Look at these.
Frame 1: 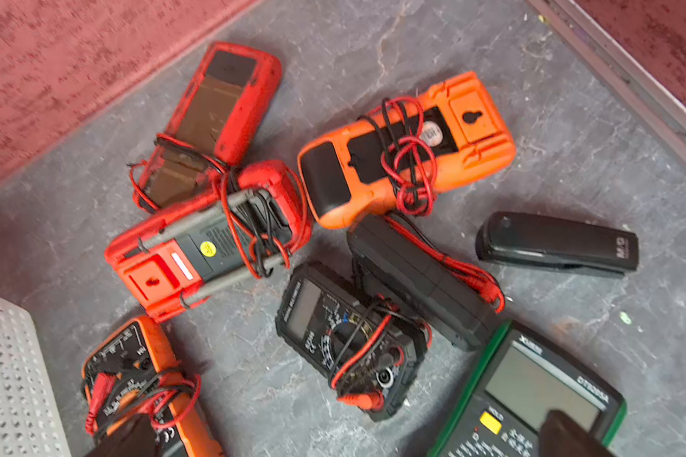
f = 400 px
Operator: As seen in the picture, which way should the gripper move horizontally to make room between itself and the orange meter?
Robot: left
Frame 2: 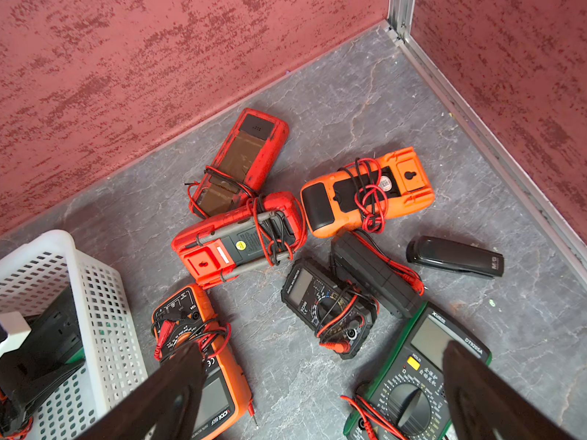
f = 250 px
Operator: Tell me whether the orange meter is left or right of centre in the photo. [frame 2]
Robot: left
